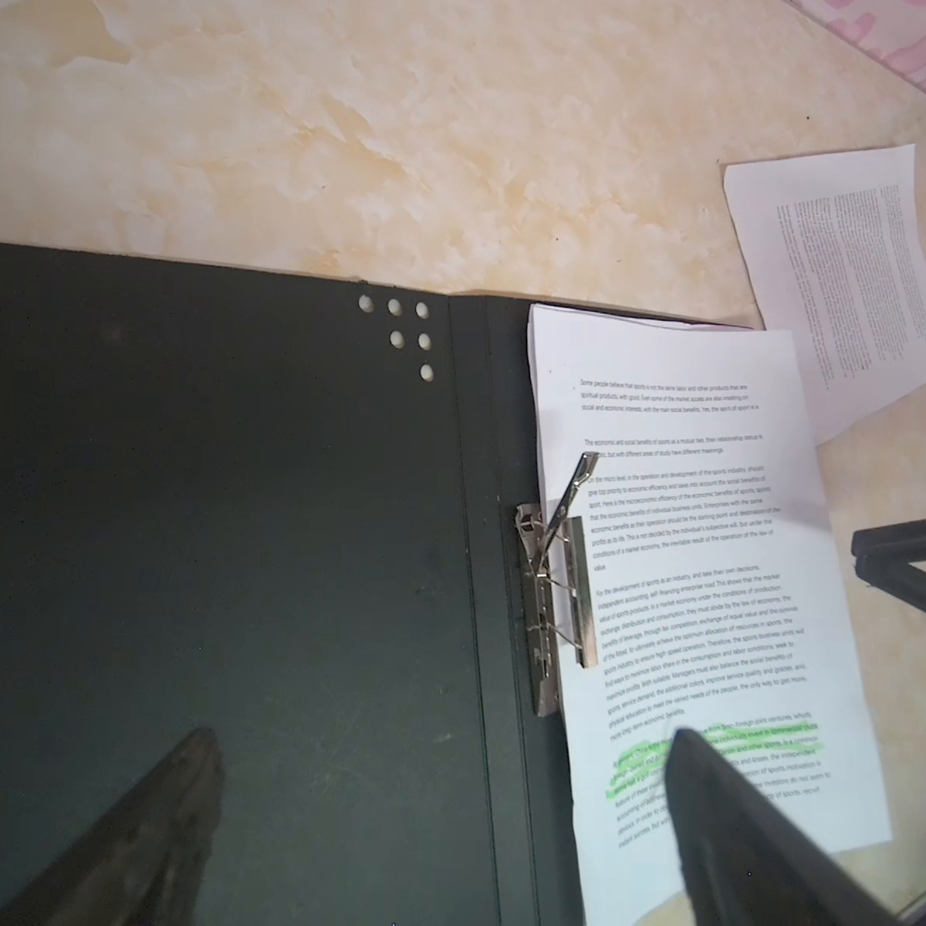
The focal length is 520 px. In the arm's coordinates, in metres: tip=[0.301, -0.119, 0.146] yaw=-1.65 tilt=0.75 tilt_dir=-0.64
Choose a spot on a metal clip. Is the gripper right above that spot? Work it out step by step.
Metal clip: pixel (538, 532)
Where the gripper would land: (287, 643)
Error right in the image ≈ 0.121 m
Error up in the image ≈ 0.043 m
Image right, in the arm's axes = (cos(yaw), sin(yaw)) = (cos(-1.65), sin(-1.65)) = (-0.079, -0.997)
Image up, in the arm's axes = (-sin(yaw), cos(yaw)) = (0.997, -0.079)
Move = error right × image right + error up × image up = 0.121 × (-0.079, -0.997) + 0.043 × (0.997, -0.079) = (0.033, -0.124) m
Target = tip + move = (0.301, -0.119) + (0.033, -0.124) = (0.334, -0.243) m
Distance to move = √(0.033² + (-0.124)²) = 0.128 m
Lined up (within 0.02 m)? 0.128 ≥ 0.02, so no
